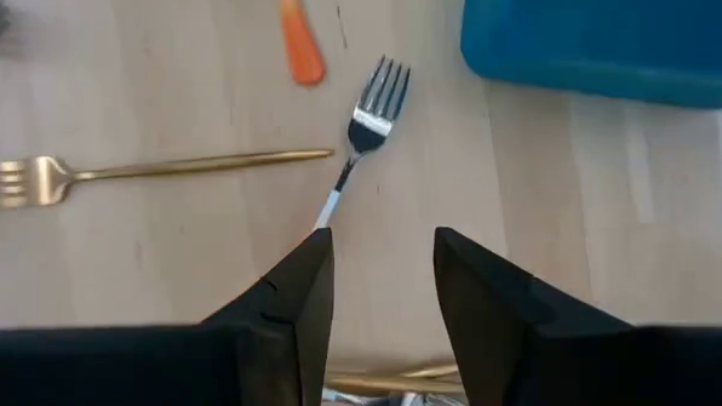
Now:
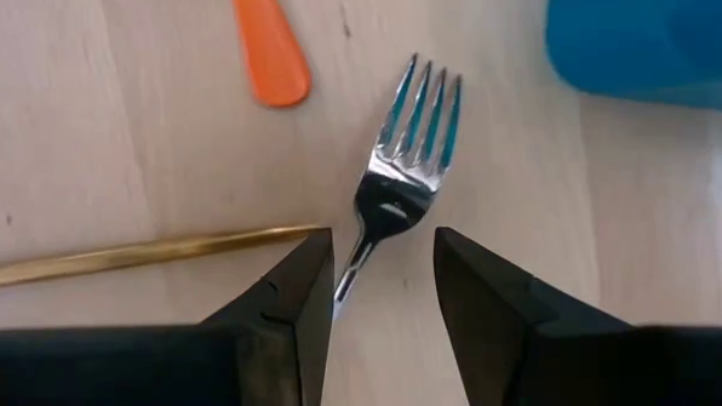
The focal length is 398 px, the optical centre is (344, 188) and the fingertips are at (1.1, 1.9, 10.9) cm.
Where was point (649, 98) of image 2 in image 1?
[523, 83]
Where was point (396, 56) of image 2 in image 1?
[373, 58]
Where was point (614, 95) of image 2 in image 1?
[502, 80]
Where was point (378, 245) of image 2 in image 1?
[359, 163]
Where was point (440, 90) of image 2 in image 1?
[397, 75]
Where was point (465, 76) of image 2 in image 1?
[413, 69]
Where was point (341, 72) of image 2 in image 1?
[340, 66]
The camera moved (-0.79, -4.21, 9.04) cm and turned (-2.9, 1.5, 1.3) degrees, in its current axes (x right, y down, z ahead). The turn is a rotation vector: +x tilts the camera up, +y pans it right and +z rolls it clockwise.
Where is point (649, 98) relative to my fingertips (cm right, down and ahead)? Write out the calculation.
In image 1: (523, 83)
Lens distortion: small
Without the rotation = (523, 83) rotated by (2.9, -1.5, -1.3) degrees = (511, 59)
Parallax in x = 511 - 649 = -138 px
Pixels from centre = 511 - 344 = 167 px
Depth = (focal length * move right - pixels from centre * move ahead) / parallax = (398 * (-0.79) - 167 * 9.04) / (-138) = (-314.42 - 1509.68) / (-138) = -1824.1 / (-138) = 13.2 cm
Right of the camera ~ 10.3 cm
Down from the camera ~ -3.0 cm
Offset = (right, down, depth) - fingertips = (10.3, -3.0, 13.2) - (1.1, 1.9, 10.9) = (9.2, -4.9, 2.3) cm
Would the fingertips close on that exact spot? no
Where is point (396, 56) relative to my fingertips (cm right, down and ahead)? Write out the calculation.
In image 1: (373, 58)
Lens distortion: small
Without the rotation = (373, 58) rotated by (2.9, -1.5, -1.3) degrees = (360, 35)
Parallax in x = 360 - 396 = -36 px
Pixels from centre = 360 - 344 = 16 px
Depth = (focal length * move right - pixels from centre * move ahead) / parallax = (398 * (-0.79) - 16 * 9.04) / (-36) = (-314.42 - 144.64) / (-36) = -459.06 / (-36) = 12.8 cm
Right of the camera = (x - centre x) * depth / focal length = (396 - 344) * 12.8 / 398 = 1.7 cm
Down from the camera = (y - centre y) * depth / focal length = (56 - 188) * 12.8 / 398 = -4.2 cm
Offset = (right, down, depth) - fingertips = (1.7, -4.2, 12.8) - (1.1, 1.9, 10.9) = (0.6, -6.1, 1.9) cm
Would the fingertips close on that exact spot? no
